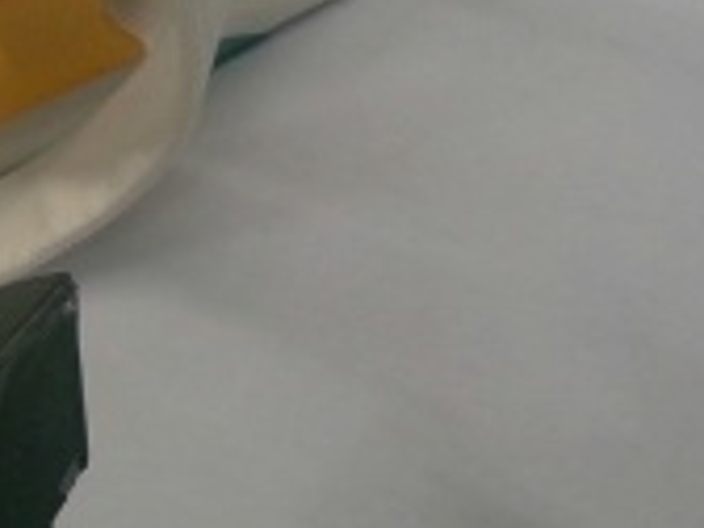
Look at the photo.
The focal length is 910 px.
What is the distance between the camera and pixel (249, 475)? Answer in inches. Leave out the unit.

5.6

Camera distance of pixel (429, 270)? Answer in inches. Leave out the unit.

6.5

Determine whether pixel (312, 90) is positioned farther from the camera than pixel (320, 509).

yes

